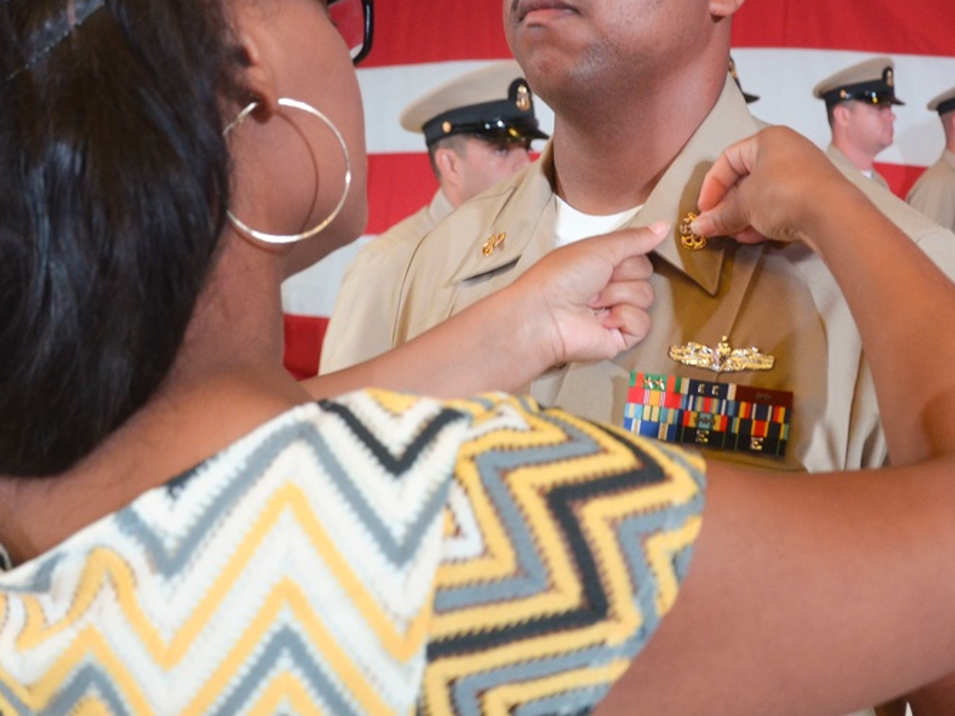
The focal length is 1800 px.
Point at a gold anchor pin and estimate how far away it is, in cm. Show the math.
Pixel: (721, 358)
Edge pixels: (667, 352), (775, 362)
Apparent size = sqrt((775 - 667)^2 + (362 - 352)^2) = 108 px
Real size ≈ 7.1 cm
Depth = focal length * real size / apparent size = 1800 * 7.1 / 108 = 118.3 cm
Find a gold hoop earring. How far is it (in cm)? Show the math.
Pixel: (343, 193)
Edge pixels: (289, 243), (300, 102)
Apparent size = sqrt((300 - 289)^2 + (243 - 102)^2) = 141 px
Real size ≈ 6.7 cm
Depth = focal length * real size / apparent size = 1800 * 6.7 / 141 = 85.5 cm
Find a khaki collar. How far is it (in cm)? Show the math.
Pixel: (663, 203)
Edge pixels: (448, 280), (763, 126)
Apparent size = sqrt((763 - 448)^2 + (280 - 126)^2) = 351 px
Real size ≈ 25.0 cm
Depth = focal length * real size / apparent size = 1800 * 25.0 / 351 = 128.2 cm
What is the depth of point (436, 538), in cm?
74.4
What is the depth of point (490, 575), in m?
0.75
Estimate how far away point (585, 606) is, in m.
0.75
